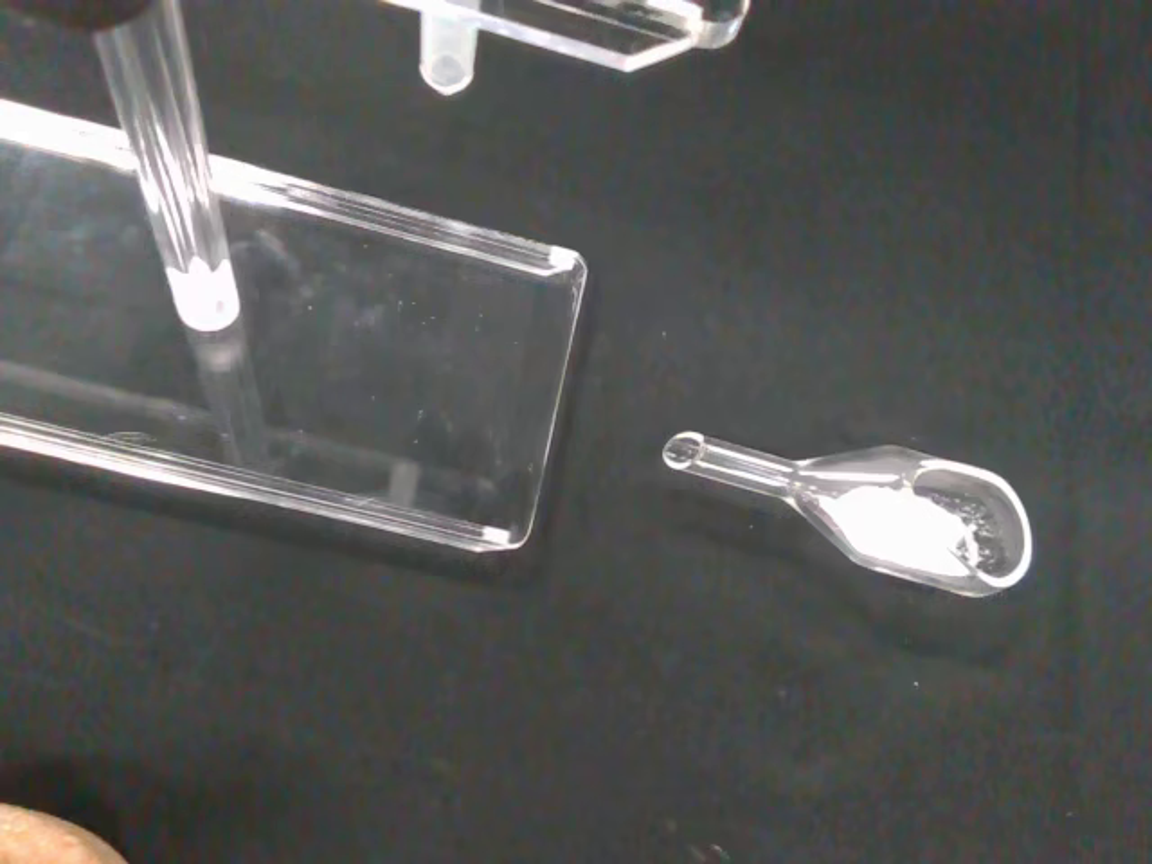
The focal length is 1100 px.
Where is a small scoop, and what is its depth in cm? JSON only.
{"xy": [918, 517], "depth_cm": 31.4}
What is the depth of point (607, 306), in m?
0.33
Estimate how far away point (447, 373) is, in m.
0.31
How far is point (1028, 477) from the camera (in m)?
0.34
